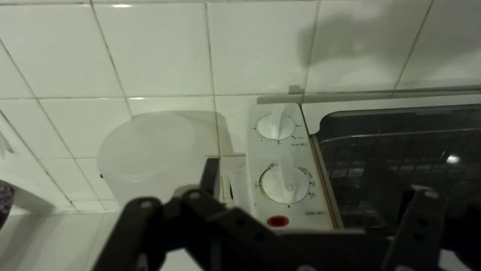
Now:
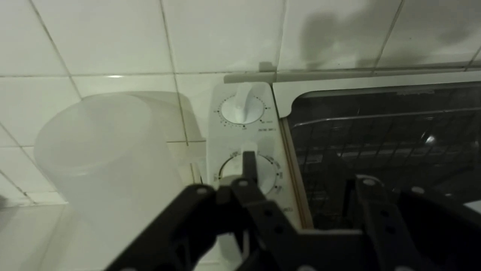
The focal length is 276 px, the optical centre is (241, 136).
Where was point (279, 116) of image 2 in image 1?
[309, 133]
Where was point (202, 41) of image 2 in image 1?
[240, 67]
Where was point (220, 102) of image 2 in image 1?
[256, 121]
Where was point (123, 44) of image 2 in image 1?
[172, 71]
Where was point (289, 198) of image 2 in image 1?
[321, 203]
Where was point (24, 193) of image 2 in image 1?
[70, 201]
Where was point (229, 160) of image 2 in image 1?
[267, 170]
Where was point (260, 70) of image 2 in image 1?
[290, 92]
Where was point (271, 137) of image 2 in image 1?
[303, 151]
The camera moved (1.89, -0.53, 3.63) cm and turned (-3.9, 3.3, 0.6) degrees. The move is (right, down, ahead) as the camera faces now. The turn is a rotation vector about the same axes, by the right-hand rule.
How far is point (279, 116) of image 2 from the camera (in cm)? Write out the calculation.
In image 1: (309, 133)
Lens distortion: small
With the camera's turn undone = (309, 133) rotated by (3.9, -3.3, -0.6) degrees = (292, 114)
Parallax in x = 292 - 279 = 13 px
Pixels from centre = 292 - 241 = 51 px
Depth = (focal length * move right - pixels from centre * move ahead) / parallax = (276 * 1.89 - 51 * 3.63) / 13 = (521.64 - 185.13) / 13 = 336.51 / 13 = 25.9 cm
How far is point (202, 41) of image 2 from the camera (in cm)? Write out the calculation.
In image 1: (240, 67)
Lens distortion: small
With the camera's turn undone = (240, 67) rotated by (3.9, -3.3, -0.6) degrees = (223, 47)
Parallax in x = 223 - 202 = 21 px
Pixels from centre = 223 - 241 = -18 px
Depth = (focal length * move right - pixels from centre * move ahead) / parallax = (276 * 1.89 - (-18) * 3.63) / 21 = (521.64 - (-65.34)) / 21 = 586.98 / 21 = 28.0 cm
